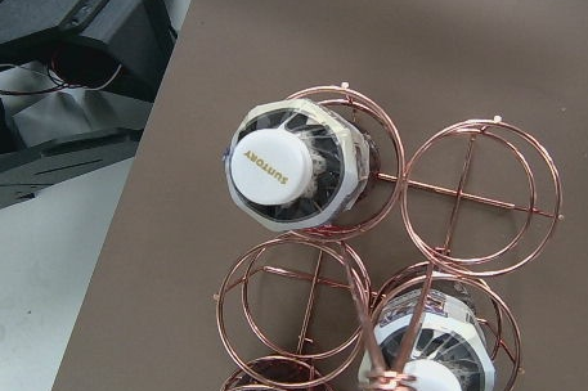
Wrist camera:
the white cap at x=272, y=166 real width - 3.2 centimeters
